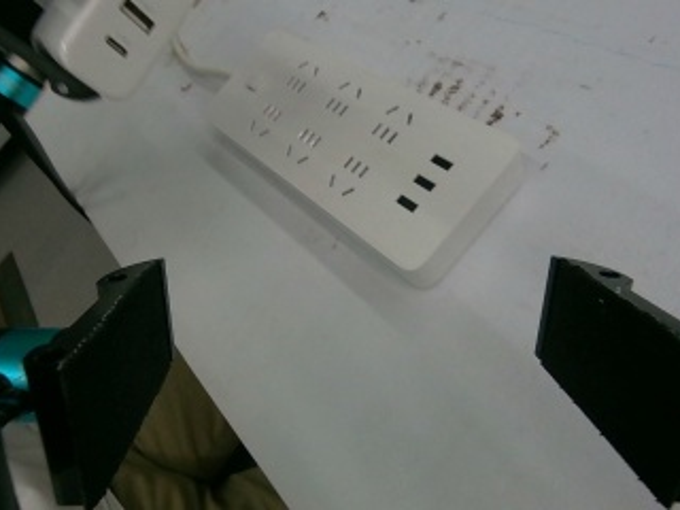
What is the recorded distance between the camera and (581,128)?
25.4cm

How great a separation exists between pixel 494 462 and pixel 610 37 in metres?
0.235

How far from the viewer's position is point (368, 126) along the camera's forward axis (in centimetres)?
27.3

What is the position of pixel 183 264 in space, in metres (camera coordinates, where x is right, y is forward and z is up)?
(-0.114, 0.330, -0.007)

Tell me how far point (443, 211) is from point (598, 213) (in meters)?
0.075

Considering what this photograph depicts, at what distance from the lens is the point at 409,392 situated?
238 mm

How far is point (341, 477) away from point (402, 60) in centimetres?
26.3

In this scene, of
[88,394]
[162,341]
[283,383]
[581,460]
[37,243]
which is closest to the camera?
[88,394]

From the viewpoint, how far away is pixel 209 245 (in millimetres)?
327

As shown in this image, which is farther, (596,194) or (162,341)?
(596,194)

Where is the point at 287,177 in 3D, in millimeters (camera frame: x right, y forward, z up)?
(-32, 283, 48)

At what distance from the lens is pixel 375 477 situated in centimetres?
22.9

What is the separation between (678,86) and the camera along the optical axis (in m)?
0.242

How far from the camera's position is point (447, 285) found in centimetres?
25.0

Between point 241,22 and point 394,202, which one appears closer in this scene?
point 394,202

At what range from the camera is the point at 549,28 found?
0.929 feet

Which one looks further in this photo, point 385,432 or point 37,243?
point 37,243

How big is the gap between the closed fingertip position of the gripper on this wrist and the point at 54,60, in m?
0.128

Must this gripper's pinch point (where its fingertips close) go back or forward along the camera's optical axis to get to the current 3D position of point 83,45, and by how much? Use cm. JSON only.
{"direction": "forward", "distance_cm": 3.0}

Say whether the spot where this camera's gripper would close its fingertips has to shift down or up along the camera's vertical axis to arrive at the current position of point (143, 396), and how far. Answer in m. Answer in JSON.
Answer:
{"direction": "down", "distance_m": 0.020}

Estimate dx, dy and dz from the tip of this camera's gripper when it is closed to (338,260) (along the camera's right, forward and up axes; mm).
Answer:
(-1, 169, 3)

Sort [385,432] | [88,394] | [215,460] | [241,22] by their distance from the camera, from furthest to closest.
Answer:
1. [215,460]
2. [241,22]
3. [385,432]
4. [88,394]

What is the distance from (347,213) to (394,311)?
0.059 metres

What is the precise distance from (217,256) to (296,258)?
0.063 m

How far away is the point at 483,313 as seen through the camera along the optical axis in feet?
0.781

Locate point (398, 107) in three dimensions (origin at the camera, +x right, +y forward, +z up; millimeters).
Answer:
(33, 269, 85)

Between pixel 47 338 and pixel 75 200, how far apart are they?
0.399 m
